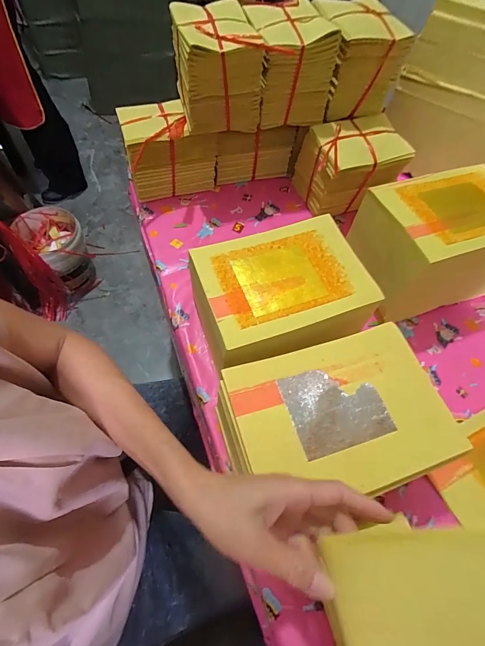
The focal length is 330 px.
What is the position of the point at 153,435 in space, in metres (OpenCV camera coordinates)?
(-0.083, 0.101, 0.307)

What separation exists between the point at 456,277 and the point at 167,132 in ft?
1.669

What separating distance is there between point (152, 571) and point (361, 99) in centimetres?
84.9

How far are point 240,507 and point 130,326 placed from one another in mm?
1184

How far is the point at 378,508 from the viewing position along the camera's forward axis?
27.5cm

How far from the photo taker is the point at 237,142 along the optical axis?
1.997ft

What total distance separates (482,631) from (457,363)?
410 mm

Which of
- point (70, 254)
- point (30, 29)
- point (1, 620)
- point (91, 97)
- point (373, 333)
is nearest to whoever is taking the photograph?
point (1, 620)

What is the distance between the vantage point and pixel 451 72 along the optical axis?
567 millimetres

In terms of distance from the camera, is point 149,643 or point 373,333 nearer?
point 373,333

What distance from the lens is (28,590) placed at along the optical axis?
214 mm

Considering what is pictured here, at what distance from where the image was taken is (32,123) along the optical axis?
130.5 cm

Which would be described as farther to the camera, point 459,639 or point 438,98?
point 438,98

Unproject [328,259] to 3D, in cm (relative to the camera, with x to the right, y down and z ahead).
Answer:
(12.0, -9.4, 47.8)

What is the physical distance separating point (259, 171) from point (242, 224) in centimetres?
13.8

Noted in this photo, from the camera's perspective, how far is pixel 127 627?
0.472 metres

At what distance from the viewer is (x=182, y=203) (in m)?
0.663

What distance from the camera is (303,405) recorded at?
38.3cm

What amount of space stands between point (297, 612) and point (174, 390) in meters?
0.439

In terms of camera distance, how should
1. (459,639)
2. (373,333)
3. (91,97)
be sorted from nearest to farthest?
(459,639) → (373,333) → (91,97)

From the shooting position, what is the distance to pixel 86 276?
1341 millimetres

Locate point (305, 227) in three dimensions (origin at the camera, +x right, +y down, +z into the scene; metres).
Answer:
(0.093, -0.148, 0.502)

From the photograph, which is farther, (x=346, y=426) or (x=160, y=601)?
(x=160, y=601)
